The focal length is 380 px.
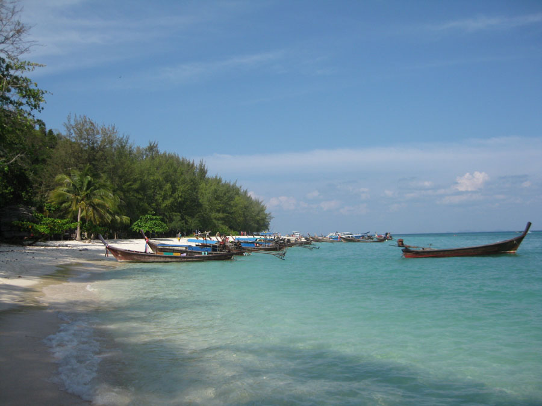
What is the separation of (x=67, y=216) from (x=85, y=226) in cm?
220

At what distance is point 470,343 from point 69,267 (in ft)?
59.4

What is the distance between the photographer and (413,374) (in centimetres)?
683

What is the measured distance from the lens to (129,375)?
5.97 m

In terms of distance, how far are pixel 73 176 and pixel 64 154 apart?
6.34 meters

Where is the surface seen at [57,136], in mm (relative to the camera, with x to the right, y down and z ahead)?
(-32511, -10180, 58000)

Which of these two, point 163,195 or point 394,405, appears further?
point 163,195

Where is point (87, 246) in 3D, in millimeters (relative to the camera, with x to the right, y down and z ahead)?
(-15073, 3602, 31203)

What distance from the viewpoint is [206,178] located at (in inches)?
3123

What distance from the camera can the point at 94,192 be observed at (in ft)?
111

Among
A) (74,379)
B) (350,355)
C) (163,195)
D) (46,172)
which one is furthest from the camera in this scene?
(163,195)

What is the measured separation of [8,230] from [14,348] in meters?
22.0

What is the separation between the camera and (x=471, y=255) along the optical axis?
34188mm

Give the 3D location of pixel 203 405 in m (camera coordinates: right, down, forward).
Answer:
(-0.92, 2.73, 5.14)

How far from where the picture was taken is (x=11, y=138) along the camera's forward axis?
17.4 metres

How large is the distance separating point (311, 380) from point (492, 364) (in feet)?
12.6

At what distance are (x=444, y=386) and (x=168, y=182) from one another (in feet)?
170

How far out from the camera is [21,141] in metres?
17.9

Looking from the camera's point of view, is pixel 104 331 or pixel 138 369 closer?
pixel 138 369

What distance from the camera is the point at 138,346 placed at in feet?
24.8

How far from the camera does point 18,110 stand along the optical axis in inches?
615

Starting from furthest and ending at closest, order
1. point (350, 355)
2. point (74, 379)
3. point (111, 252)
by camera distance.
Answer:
point (111, 252) → point (350, 355) → point (74, 379)

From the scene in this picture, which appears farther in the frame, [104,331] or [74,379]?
[104,331]
